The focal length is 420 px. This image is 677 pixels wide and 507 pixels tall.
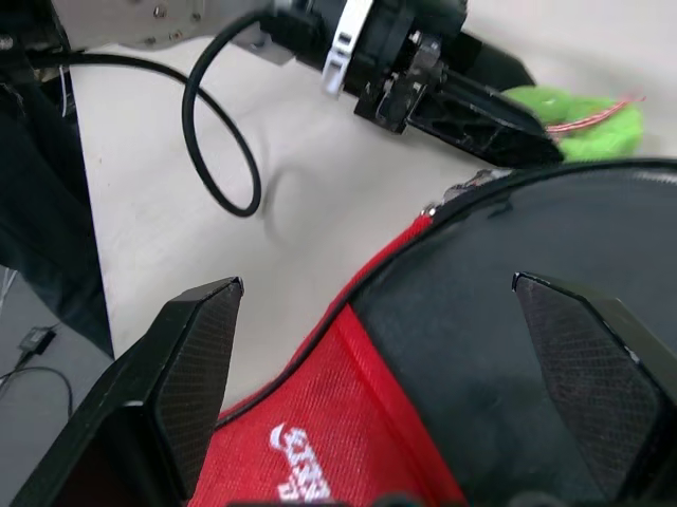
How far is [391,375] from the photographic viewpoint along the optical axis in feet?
0.479

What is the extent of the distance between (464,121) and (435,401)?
0.403 ft

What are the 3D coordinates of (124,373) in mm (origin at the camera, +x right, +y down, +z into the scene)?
(-32, 19, 64)

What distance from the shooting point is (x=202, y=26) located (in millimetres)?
189

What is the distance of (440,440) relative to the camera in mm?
139

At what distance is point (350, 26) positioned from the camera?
174 mm

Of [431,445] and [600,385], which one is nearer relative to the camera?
[600,385]

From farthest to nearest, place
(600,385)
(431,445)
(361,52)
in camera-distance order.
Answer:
(361,52), (431,445), (600,385)

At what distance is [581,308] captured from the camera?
7.8 centimetres

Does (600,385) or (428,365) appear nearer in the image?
(600,385)

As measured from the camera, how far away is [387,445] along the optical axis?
0.432ft

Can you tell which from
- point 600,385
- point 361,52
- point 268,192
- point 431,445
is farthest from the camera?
point 268,192

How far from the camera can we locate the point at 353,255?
0.205 meters

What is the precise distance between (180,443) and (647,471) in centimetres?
7.2

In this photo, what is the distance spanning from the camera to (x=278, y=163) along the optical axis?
10.19 inches

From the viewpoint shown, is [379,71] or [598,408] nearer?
[598,408]

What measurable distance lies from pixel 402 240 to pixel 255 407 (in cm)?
8.8

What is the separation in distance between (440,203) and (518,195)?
0.039 metres

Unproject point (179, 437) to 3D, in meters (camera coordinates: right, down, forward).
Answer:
(-0.025, 0.030, 0.066)

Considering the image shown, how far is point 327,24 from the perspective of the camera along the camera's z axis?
0.594 ft

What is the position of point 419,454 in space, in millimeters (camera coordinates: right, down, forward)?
(27, 63, 128)

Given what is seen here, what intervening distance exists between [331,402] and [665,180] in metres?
0.163
